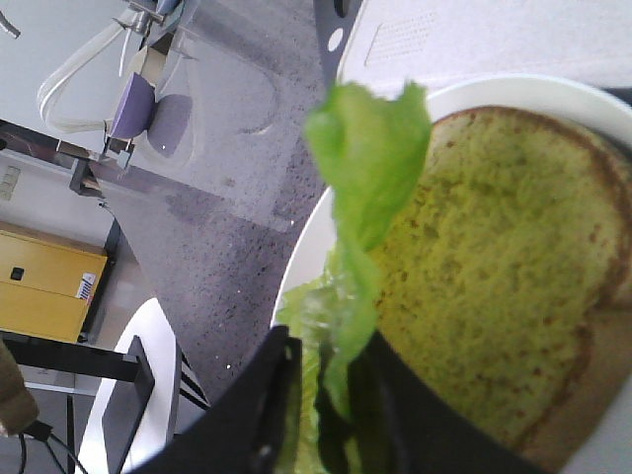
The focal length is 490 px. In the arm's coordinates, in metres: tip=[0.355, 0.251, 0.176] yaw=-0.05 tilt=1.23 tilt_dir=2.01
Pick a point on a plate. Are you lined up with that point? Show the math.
Plate: at (574, 101)
Going straight down, the gripper lands at: (448, 390)
Gap right in the image ≈ 0.059 m
Gap up in the image ≈ 0.064 m
Image right, in the arm's axes = (cos(yaw), sin(yaw)) = (cos(-0.05), sin(-0.05)) = (0.999, -0.050)
Image up, in the arm's axes = (-sin(yaw), cos(yaw)) = (0.050, 0.999)
Move = gap right × image right + gap up × image up = 0.059 × (0.999, -0.050) + 0.064 × (0.050, 0.999) = (0.062, 0.061) m
Target = tip + move = (0.355, 0.251) + (0.062, 0.061) = (0.417, 0.312) m
Distance to move = √(0.062² + 0.061²) = 0.087 m
Lined up (within 0.02 m)? 0.087 ≥ 0.02, so no
